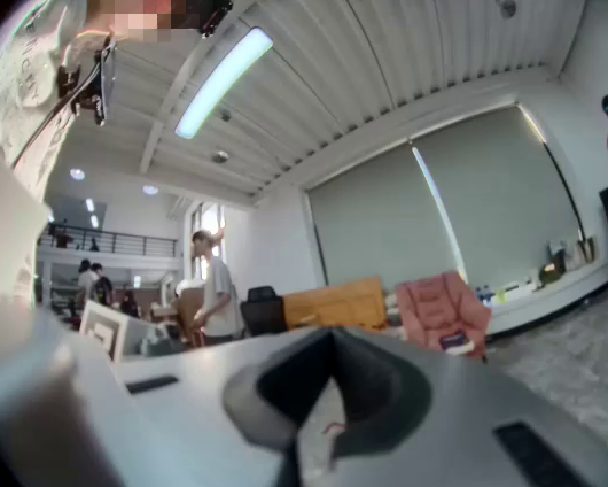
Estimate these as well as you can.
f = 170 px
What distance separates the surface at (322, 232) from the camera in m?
2.53
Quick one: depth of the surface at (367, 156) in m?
2.11
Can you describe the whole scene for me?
This is a wide, distorted view of a bright, high-ceilinged indoor space with white walls, large blinds and an upper level with a railing. A person in a light T-shirt stands near some furniture, with other people further back. Dark gripper parts and a pale surface fill the foreground, and someone in white clothing is partly visible at the upper left.
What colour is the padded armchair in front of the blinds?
Pinkish red
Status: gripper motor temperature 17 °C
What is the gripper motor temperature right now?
17 °C
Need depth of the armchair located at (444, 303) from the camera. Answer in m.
1.14
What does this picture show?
It shows a fisheye view of a large white room with people, seating and big window blinds, seen past a dark gripper.
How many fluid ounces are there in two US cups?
16 fluid ounces
